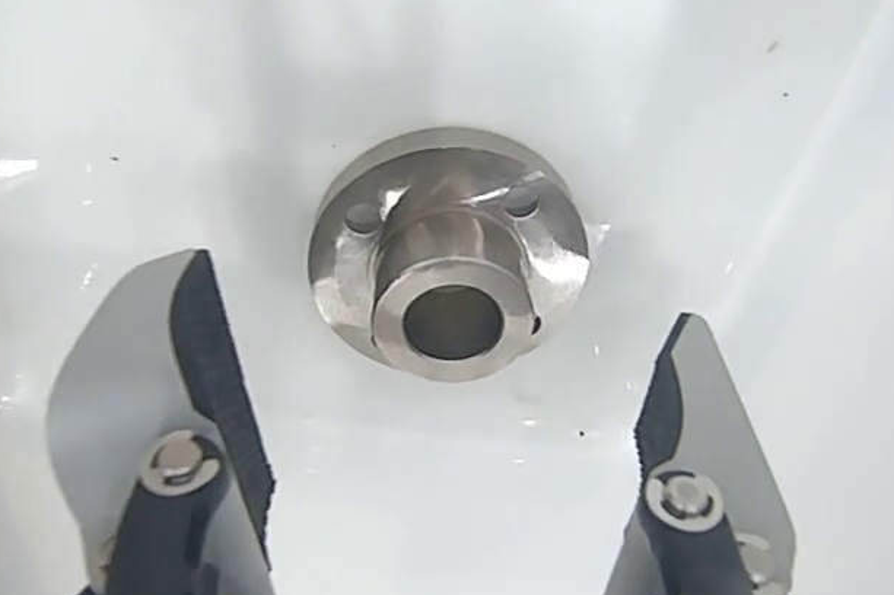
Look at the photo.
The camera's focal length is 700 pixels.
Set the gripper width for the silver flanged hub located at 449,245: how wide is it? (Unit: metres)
0.054
